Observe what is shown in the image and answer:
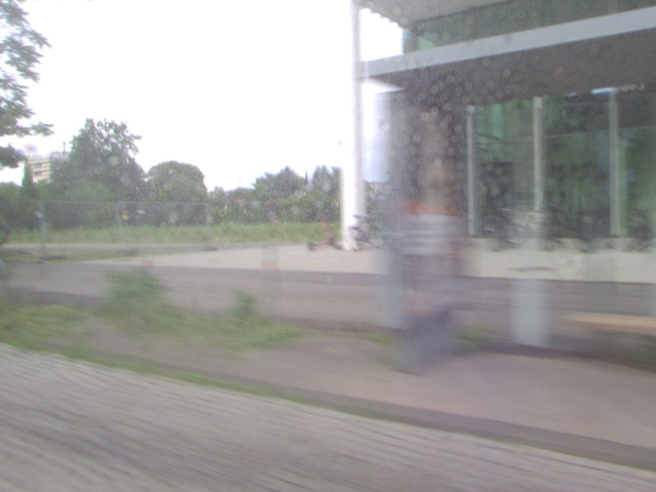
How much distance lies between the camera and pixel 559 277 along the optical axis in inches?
411

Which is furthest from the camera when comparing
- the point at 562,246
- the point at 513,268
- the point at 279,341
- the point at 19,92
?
the point at 19,92

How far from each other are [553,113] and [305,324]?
152 inches

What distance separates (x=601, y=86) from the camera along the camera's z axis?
4.82 meters

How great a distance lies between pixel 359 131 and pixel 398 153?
14088 mm

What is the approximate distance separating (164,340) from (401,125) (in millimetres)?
3889

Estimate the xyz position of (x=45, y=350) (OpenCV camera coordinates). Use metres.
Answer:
(-3.19, 1.14, 7.10)

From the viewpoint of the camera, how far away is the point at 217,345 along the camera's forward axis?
258 inches

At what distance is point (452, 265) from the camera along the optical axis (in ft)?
17.9

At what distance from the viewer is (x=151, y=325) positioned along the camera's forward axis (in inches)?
307

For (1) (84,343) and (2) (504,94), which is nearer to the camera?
(2) (504,94)

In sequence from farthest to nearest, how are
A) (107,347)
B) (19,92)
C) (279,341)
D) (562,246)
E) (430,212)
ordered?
(19,92) > (562,246) > (107,347) > (279,341) > (430,212)

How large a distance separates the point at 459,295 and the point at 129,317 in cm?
473

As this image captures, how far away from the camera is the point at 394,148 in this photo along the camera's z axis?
470cm

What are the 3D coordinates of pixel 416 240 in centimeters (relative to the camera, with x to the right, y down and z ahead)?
(76, -4, 494)

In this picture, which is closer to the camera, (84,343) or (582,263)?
(84,343)

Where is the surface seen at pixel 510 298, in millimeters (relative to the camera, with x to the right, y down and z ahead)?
(2711, 752, 8480)

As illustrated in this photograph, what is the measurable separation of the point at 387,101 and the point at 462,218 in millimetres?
1555

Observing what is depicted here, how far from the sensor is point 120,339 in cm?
723

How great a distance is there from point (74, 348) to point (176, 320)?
1354 millimetres

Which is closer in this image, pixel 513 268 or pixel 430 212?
pixel 430 212

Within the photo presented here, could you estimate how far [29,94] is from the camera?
76.4 ft

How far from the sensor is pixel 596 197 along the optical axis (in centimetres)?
499
